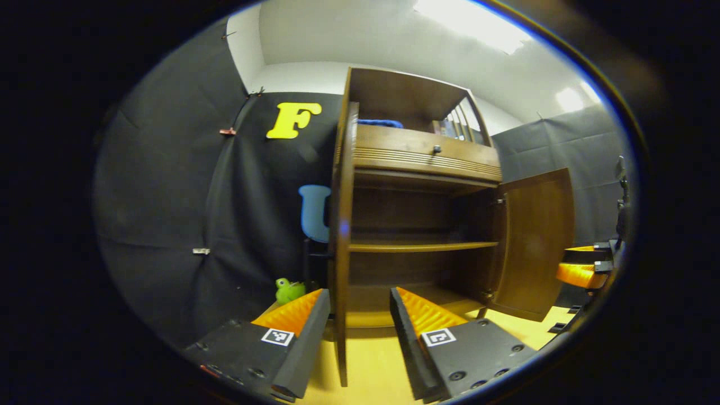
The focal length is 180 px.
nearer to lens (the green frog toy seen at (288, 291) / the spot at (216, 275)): the green frog toy seen at (288, 291)
